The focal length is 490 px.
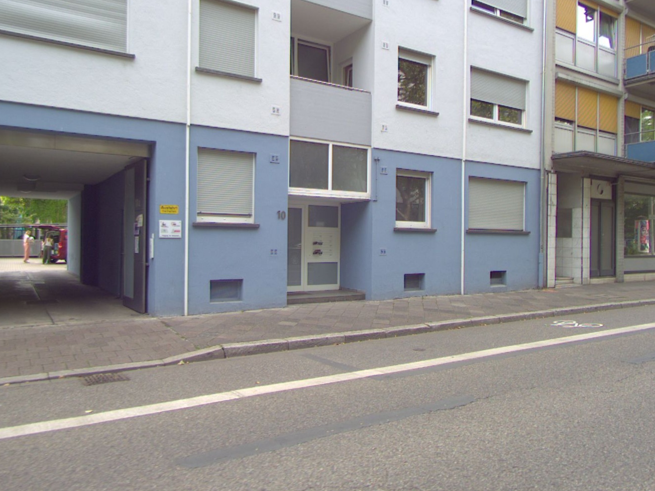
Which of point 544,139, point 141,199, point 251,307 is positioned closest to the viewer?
point 141,199

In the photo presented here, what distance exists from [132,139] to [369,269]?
5.79 meters

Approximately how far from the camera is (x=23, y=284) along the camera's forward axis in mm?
12350

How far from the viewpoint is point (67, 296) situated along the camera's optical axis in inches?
394

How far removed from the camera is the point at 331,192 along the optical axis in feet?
35.4

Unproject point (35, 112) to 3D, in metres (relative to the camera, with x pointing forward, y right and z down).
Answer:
(7.25, -4.58, -2.00)

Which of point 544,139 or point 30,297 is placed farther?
point 544,139

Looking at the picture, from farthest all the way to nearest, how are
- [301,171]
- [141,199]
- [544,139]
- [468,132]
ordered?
[544,139] → [468,132] → [301,171] → [141,199]

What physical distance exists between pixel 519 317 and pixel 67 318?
8338mm

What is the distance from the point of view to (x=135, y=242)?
8826mm

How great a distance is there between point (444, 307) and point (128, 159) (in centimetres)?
689

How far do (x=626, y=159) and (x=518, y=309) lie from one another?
27.5ft

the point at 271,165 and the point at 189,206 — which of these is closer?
the point at 189,206

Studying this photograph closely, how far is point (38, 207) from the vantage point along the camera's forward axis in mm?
43855

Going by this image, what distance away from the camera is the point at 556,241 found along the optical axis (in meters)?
16.7

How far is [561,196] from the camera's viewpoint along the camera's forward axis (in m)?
16.6

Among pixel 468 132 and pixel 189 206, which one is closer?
pixel 189 206

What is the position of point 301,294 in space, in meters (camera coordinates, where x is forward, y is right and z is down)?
(10.46, -0.58, 1.00)

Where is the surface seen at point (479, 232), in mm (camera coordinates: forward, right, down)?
(13465, 3989, -335)

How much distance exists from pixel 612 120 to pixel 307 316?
14298 millimetres

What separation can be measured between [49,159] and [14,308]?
3.17m

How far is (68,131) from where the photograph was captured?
7.79 m

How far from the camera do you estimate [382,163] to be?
1145cm
